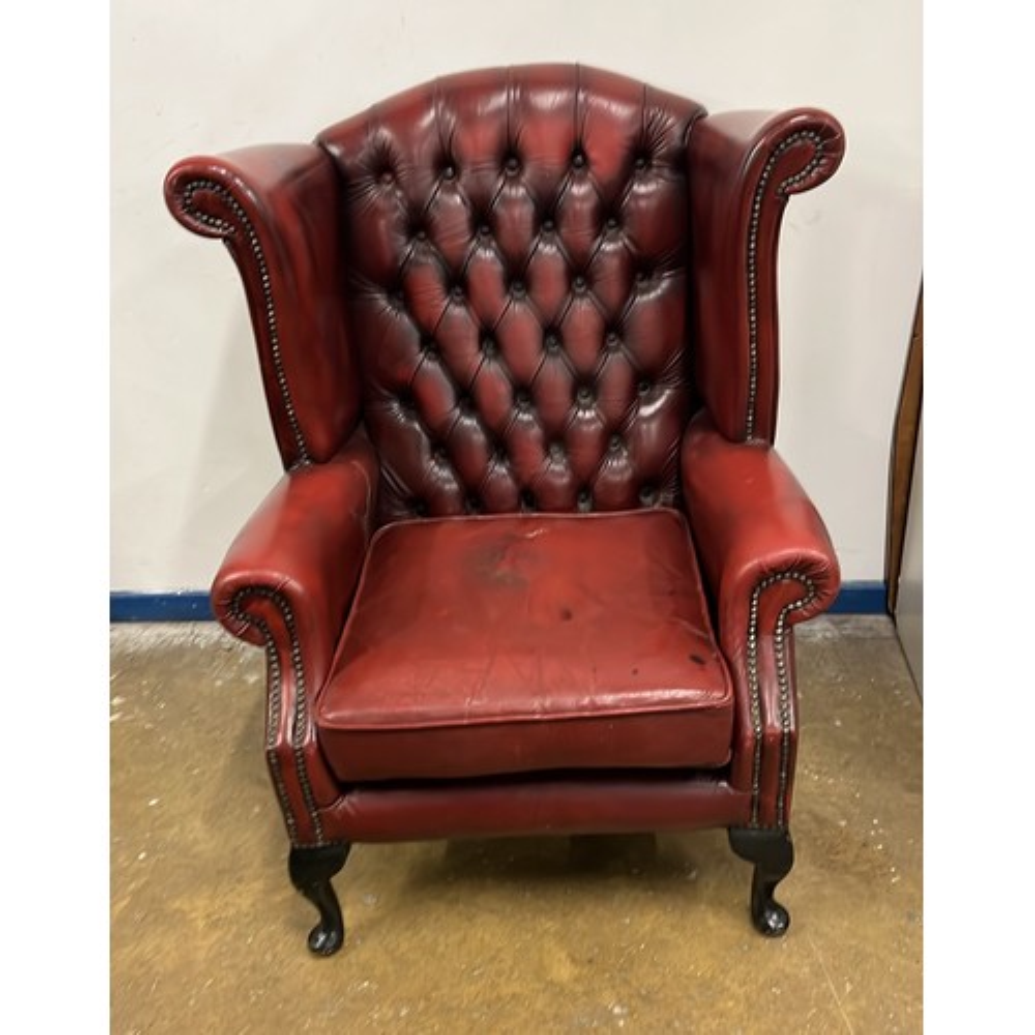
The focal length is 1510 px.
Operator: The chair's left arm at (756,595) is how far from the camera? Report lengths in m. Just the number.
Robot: 1.825
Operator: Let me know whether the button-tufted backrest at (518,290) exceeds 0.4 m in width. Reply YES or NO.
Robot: YES.
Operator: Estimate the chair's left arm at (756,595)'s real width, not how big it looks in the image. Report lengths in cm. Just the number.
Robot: 15.3
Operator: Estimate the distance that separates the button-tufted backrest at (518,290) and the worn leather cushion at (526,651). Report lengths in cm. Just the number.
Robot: 58.8
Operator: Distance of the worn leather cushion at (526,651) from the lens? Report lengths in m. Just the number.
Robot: 1.870
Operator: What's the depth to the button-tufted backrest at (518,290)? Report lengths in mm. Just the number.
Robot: 2191
